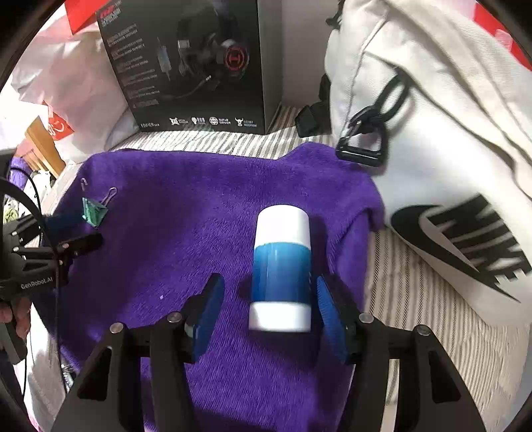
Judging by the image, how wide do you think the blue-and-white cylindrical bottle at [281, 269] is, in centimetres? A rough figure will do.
Close to 3 cm.
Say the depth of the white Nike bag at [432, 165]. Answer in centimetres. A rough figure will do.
I'd estimate 8 cm.
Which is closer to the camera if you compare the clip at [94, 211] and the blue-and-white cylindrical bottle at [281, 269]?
Looks like the blue-and-white cylindrical bottle.
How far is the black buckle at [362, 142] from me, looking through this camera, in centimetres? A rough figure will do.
I'd estimate 11 cm.
